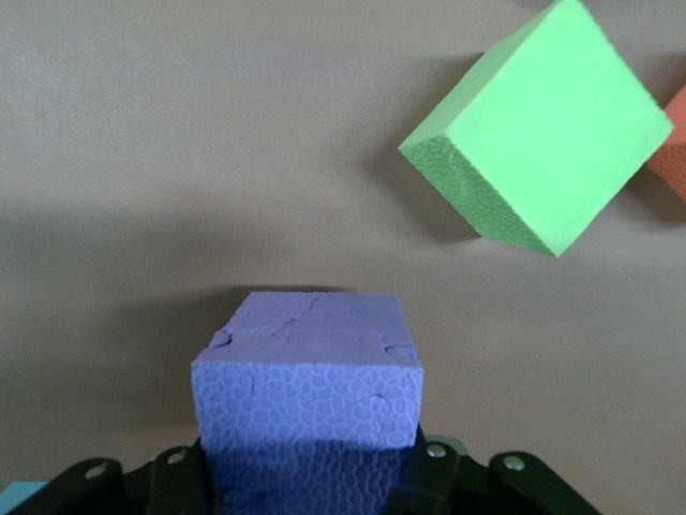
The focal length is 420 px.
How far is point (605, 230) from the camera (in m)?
0.207
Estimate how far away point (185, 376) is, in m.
0.200
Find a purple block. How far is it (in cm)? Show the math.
Location: (308, 381)
Endpoints: (195, 403), (420, 403)
Span in pixels = 420 − 195 = 225 px
Actual span ≈ 5.7 cm
Depth = focal length × actual span ÷ span in pixels = 420 × 5.7 ÷ 225 = 10.6 cm
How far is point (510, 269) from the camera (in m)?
0.206
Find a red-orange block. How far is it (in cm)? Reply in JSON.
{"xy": [668, 161], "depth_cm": 18.9}
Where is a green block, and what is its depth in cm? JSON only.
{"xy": [549, 123], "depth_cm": 13.4}
